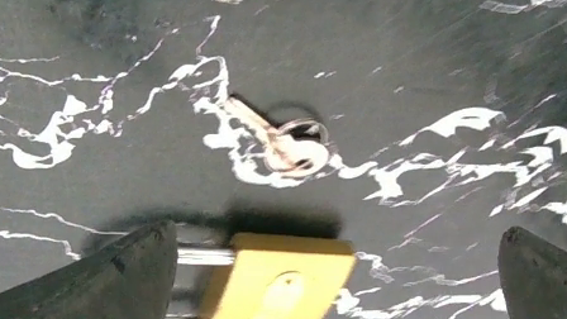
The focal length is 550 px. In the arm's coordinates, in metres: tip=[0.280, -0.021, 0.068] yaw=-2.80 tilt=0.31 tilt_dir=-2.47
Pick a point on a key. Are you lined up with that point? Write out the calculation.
Key: at (296, 155)
Where the gripper would land: (293, 120)
Gap right in the picture: about 0.000 m
Gap up in the picture: about -0.015 m
Picture right, in the arm's axes = (cos(yaw), sin(yaw)) = (cos(-2.80), sin(-2.80)) = (-0.942, -0.335)
Picture up, in the arm's axes = (-sin(yaw), cos(yaw)) = (0.335, -0.942)
Move = gap right * picture right + gap up * picture up = 0.000 * (-0.942, -0.335) + (-0.015) * (0.335, -0.942) = (-0.005, 0.014) m
Goal = tip + move = (0.280, -0.021) + (-0.005, 0.014) = (0.275, -0.007) m
Length of the move = sqrt((-0.005)^2 + 0.014^2) = 0.015 m
Lined up (within 0.02 m)? 0.015 < 0.02, so yes
